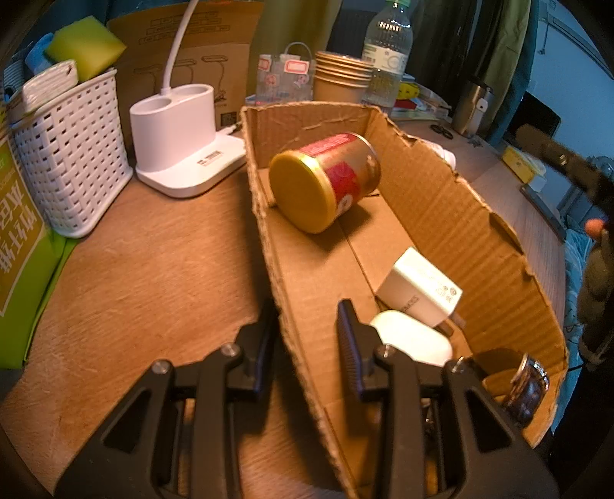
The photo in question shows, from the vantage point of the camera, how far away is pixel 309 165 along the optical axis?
12.4 cm

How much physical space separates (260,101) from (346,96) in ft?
0.324

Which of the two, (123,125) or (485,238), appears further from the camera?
(123,125)

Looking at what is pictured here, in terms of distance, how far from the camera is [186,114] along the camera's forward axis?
0.536 feet

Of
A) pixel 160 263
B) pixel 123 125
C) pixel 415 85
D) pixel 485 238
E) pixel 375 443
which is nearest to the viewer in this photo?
pixel 375 443

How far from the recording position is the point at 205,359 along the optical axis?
71 mm

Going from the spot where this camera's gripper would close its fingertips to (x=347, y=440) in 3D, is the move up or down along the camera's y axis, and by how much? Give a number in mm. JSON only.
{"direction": "down", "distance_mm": 61}

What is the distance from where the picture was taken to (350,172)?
0.446ft

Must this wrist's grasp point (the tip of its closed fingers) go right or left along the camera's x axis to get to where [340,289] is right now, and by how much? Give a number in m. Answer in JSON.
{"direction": "right", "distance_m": 0.023}

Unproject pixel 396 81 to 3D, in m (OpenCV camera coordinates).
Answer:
(0.124, -0.225, 0.243)

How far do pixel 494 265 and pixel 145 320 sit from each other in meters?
0.207

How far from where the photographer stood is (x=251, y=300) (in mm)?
131

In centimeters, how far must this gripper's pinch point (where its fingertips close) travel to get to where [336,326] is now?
2.1

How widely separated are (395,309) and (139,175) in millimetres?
239

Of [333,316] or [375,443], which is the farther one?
[333,316]

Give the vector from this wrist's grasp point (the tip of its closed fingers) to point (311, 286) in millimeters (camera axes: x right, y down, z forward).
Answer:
(5, -11, 11)

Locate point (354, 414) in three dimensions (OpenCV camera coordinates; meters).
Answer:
(0.025, 0.084, 0.095)

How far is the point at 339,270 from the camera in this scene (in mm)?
151

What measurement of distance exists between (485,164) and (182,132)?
1.731ft

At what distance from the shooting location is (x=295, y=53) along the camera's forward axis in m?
0.302

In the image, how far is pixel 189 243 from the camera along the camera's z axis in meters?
0.148

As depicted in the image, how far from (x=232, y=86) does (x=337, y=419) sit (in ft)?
1.036

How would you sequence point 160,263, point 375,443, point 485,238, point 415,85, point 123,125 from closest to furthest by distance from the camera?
point 375,443
point 485,238
point 160,263
point 123,125
point 415,85

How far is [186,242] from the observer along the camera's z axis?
0.487 ft

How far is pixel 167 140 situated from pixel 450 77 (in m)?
1.253

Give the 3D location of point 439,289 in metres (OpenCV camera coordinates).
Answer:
(0.071, 0.022, 0.108)
